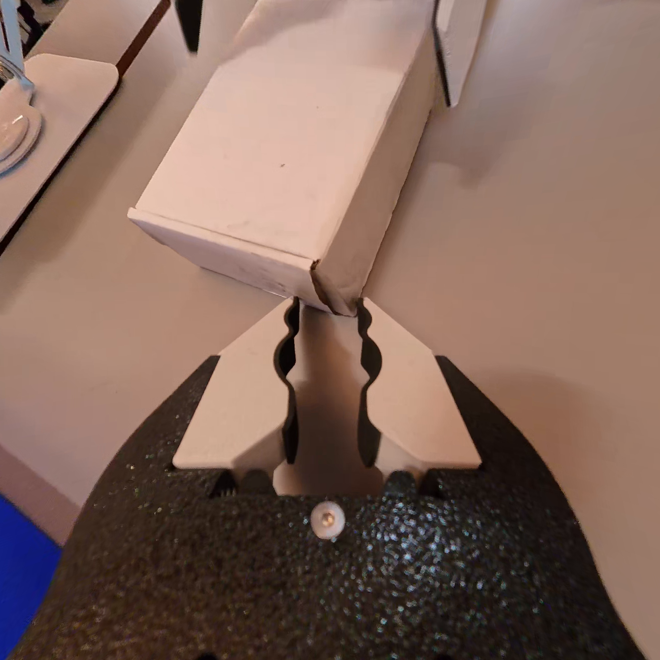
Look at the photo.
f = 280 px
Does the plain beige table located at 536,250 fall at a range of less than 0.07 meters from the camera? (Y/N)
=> N
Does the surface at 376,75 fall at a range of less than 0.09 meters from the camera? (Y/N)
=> N
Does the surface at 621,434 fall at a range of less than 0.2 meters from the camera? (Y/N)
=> Y
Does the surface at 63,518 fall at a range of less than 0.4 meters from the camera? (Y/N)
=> Y
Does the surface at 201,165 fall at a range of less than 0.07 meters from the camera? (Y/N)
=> N
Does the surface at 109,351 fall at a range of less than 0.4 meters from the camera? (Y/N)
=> Y
